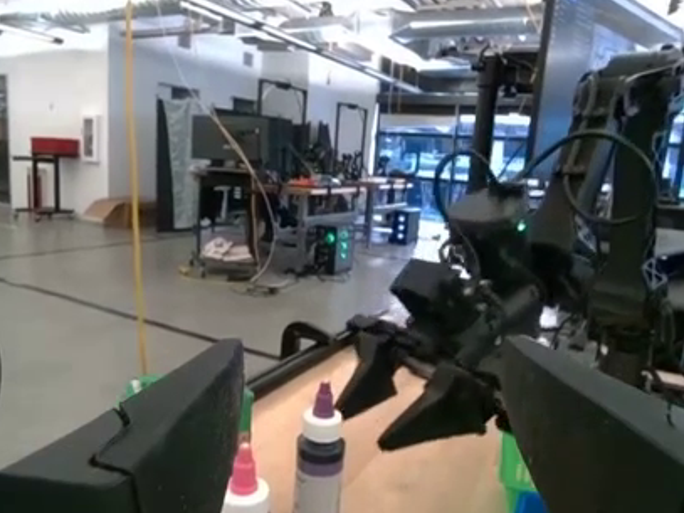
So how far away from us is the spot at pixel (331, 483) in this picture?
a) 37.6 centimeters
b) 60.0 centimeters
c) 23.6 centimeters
a) 37.6 centimeters
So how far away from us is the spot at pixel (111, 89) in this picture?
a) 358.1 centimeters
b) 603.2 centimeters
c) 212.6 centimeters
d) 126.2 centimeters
b) 603.2 centimeters
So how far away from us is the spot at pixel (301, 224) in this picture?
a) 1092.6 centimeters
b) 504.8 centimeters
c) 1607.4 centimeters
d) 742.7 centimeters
b) 504.8 centimeters
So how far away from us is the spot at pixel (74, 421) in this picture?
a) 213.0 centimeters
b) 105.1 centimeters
a) 213.0 centimeters
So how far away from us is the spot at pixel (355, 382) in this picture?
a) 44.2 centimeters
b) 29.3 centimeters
a) 44.2 centimeters
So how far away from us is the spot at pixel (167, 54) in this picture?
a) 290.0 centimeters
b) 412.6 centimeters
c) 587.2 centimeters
c) 587.2 centimeters
